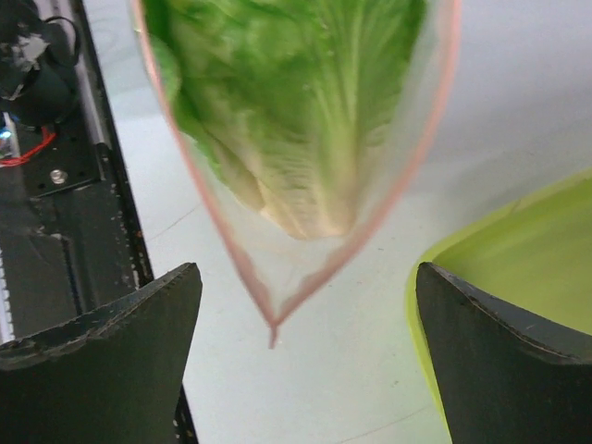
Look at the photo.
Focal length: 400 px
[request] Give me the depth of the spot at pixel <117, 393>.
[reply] Roughly 85 mm from the viewpoint.
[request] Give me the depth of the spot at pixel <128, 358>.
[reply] Roughly 90 mm from the viewpoint.
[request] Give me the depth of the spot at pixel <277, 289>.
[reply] Roughly 388 mm from the viewpoint.
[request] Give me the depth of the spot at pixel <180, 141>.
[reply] Roughly 428 mm from the viewpoint.
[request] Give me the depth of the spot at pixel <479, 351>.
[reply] Roughly 92 mm from the viewpoint.
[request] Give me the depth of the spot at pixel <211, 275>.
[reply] Roughly 392 mm from the viewpoint.
